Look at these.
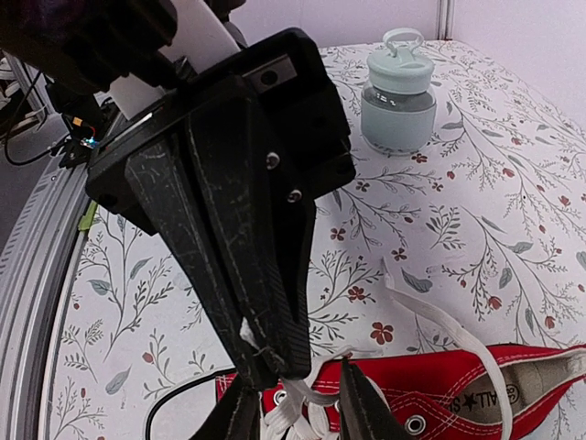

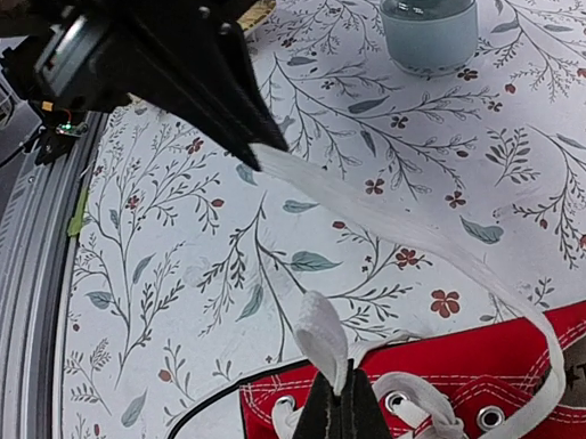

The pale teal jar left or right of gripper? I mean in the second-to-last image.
right
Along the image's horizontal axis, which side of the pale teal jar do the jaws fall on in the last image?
left
